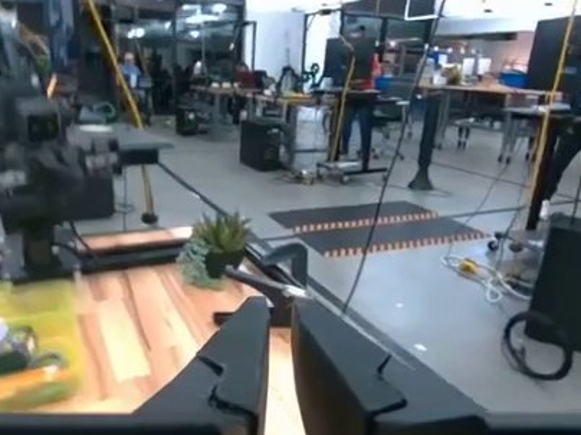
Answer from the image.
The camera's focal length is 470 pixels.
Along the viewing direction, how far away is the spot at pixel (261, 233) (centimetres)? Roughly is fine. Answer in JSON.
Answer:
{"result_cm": 350}
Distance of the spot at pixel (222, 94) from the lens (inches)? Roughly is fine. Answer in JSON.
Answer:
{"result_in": 231}
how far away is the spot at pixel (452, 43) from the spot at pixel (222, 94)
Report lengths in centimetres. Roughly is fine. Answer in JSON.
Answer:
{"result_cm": 281}
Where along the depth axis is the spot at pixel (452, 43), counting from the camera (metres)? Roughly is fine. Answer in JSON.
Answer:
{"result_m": 5.83}
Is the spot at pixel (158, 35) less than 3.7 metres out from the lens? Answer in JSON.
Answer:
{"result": false}
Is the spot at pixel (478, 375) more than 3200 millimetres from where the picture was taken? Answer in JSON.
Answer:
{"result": false}
